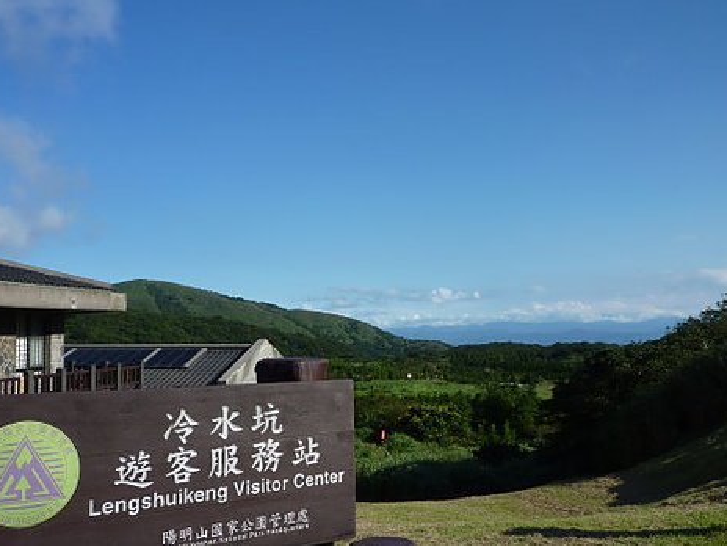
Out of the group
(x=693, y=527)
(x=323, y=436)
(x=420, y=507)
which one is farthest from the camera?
(x=420, y=507)

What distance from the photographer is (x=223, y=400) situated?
5.15 m

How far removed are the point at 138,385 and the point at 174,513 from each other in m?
12.4

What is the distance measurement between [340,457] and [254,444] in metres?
0.76

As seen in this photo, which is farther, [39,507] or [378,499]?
[378,499]

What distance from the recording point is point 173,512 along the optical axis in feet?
16.0

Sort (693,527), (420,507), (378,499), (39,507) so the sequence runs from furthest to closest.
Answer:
(378,499), (420,507), (693,527), (39,507)

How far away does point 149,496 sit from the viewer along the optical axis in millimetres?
4782

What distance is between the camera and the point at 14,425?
14.2ft

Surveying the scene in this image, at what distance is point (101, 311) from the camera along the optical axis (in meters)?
17.0

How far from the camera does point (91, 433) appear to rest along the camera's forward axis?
4626 mm

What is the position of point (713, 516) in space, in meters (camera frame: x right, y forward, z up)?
(4.59, 9.24, -3.20)

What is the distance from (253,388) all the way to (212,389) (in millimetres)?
310

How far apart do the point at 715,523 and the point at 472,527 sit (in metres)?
3.27

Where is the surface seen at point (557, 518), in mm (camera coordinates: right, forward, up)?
(3157, 11460, -4009)

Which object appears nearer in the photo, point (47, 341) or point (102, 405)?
point (102, 405)

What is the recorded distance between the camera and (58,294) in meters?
14.9

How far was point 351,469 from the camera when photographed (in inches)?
223

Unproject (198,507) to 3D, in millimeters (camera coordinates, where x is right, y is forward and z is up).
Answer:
(-1178, 4958, -1671)

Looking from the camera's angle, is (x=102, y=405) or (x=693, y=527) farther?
(x=693, y=527)

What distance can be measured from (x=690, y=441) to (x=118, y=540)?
1535 cm

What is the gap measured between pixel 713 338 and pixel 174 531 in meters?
23.5

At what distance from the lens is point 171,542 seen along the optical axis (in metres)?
4.84
